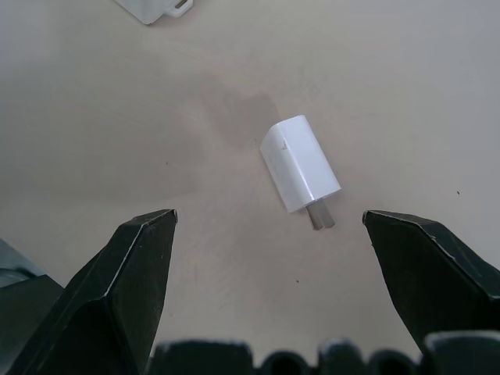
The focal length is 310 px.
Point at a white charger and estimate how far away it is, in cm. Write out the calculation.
Location: (305, 179)
Opposite edges: (276, 123), (328, 228)
Size in pixels = √((328 - 276)² + (228 - 123)²) = 117 px
Actual size ≈ 6.4 cm
Distance from the camera = focal length · actual size / size in pixels = 310 · 6.4 / 117 = 17.0 cm
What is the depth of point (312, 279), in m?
0.179
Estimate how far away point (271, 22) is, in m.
0.225
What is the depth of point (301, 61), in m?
0.221
